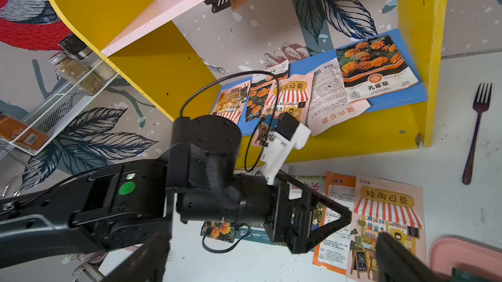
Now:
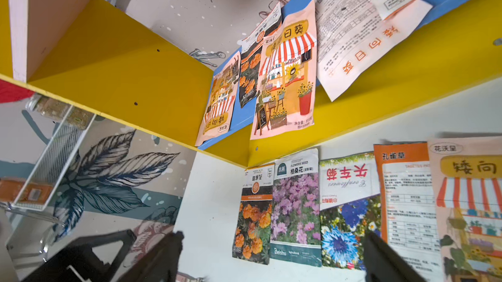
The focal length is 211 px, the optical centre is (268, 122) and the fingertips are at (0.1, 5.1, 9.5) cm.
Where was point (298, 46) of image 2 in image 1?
[297, 96]
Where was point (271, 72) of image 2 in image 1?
[276, 106]
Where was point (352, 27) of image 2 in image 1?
[331, 99]
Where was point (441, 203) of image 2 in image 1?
[356, 211]
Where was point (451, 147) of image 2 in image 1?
[367, 182]
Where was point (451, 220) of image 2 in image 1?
[359, 221]
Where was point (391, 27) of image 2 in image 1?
[351, 108]
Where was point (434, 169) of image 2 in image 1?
[356, 192]
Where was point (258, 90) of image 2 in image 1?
[263, 114]
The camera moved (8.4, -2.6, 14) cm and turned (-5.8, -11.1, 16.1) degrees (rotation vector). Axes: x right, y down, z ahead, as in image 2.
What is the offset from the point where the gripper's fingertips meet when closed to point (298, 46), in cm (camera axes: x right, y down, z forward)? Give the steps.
Same point in image 1: (297, 96)
Lens distortion: small
With the camera's turn undone = (297, 96) rotated by (5.8, 11.1, -16.1) degrees = (329, 59)
Shift in x = 329 - 298 = 31 px
Pixels from centre = 329 - 268 = 61 px
Depth = (focal length × move right - pixels from centre × move ahead) / shift = (211 × 8.4 - 61 × 14) / 31 = (1772.4 - 854) / 31 = 918.4 / 31 = 29.6 cm
Right of the camera ≈ 4.1 cm
Down from the camera ≈ -9.9 cm
Offset = (right, down, depth) - fingertips = (4.1, -9.9, 29.6) - (0.1, 5.1, 9.5) = (4.0, -15.0, 20.1) cm
Between the fingers? no
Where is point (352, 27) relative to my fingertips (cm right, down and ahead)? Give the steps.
Same point in image 1: (331, 99)
Lens distortion: small, but non-square pixels can throw off triangulation
Estimated depth ≈ 23.8 cm
Right of the camera ≈ 9.4 cm
Down from the camera ≈ -10.0 cm
Offset = (right, down, depth) - fingertips = (9.4, -10.0, 23.8) - (0.1, 5.1, 9.5) = (9.3, -15.1, 14.3) cm
Between the fingers? no
